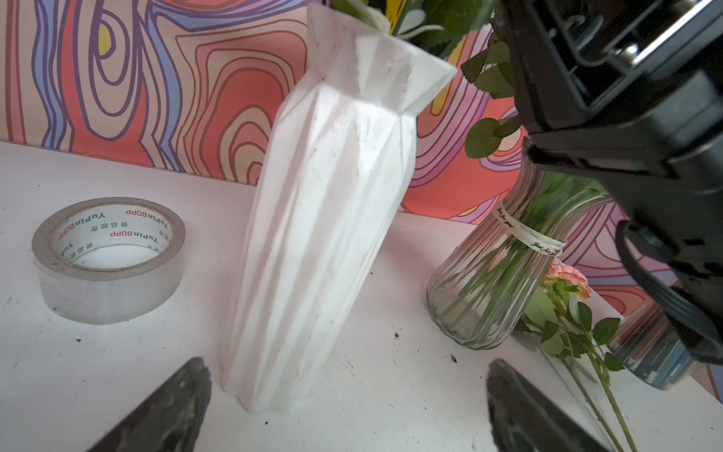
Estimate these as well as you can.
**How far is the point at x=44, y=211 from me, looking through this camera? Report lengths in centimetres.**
It's about 26.3 centimetres away.

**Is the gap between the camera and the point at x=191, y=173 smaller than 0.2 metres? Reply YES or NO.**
NO

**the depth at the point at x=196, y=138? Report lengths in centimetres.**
40.7 centimetres or so.

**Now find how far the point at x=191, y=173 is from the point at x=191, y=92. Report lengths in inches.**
I get 4.4 inches.

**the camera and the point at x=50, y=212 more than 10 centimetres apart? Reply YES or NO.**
YES

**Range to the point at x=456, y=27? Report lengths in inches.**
It's roughly 4.1 inches from the lens.

